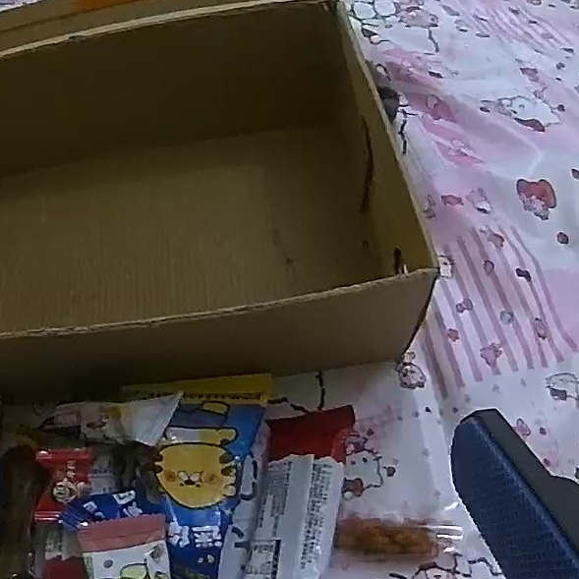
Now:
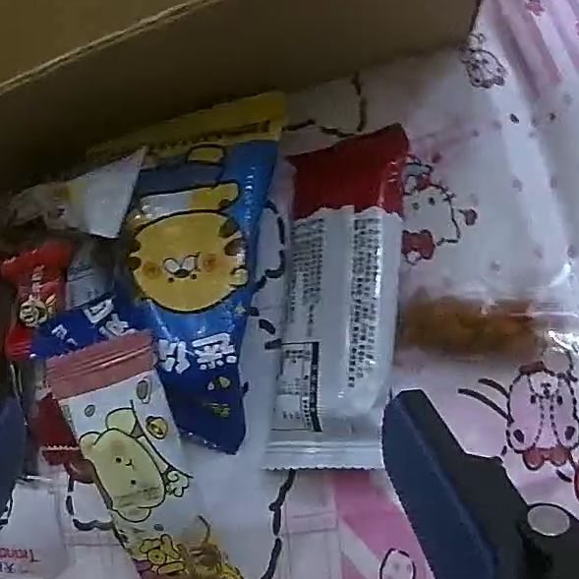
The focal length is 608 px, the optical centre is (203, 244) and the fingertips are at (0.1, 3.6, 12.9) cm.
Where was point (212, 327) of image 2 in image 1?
[207, 520]
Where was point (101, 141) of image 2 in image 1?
[135, 383]
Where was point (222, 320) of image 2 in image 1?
[215, 517]
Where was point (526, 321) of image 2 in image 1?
[426, 532]
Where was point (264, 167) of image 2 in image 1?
[254, 422]
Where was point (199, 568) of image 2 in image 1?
out of view
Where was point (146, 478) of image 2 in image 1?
out of view
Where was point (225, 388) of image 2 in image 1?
[209, 564]
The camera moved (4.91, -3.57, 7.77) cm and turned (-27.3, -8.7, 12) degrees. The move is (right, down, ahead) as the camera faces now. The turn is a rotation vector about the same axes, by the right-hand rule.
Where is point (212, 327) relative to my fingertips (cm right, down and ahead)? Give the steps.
In image 1: (207, 520)
Lens distortion: too large to triangulate
Depth by eye ≈ 18.1 cm
Right of the camera = (x - centre x) * depth / focal length = (212 - 203) * 18.1 / 608 = 0.3 cm
Down from the camera = (y - centre y) * depth / focal length = (327 - 244) * 18.1 / 608 = 2.5 cm
From the fingertips = (right, down, depth) - fingertips = (0.3, 2.5, 18.1) - (0.1, 3.6, 12.9) = (0.2, -1.1, 5.2) cm
Between the fingers? no
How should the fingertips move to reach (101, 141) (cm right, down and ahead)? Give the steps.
In image 1: (135, 383)
Lens distortion: small
With the camera's turn undone = (135, 383) rotated by (27.3, 8.7, -12) degrees = (228, 91)
Shift in x = 228 - 101 = 127 px
Pixels from centre = 228 - 203 = 25 px
Depth = (focal length * move right - pixels from centre * move ahead) / shift = (608 * 4.91 - 25 * 7.77) / 127 = (2985.28 - 194.25) / 127 = 2791.03 / 127 = 22.0 cm
Right of the camera = (x - centre x) * depth / focal length = (101 - 203) * 22.0 / 608 = -3.7 cm
Down from the camera = (y - centre y) * depth / focal length = (141 - 244) * 22.0 / 608 = -3.7 cm
From the fingertips = (right, down, depth) - fingertips = (-3.7, -3.7, 22.0) - (0.1, 3.6, 12.9) = (-3.8, -7.3, 9.1) cm
Between the fingers? no
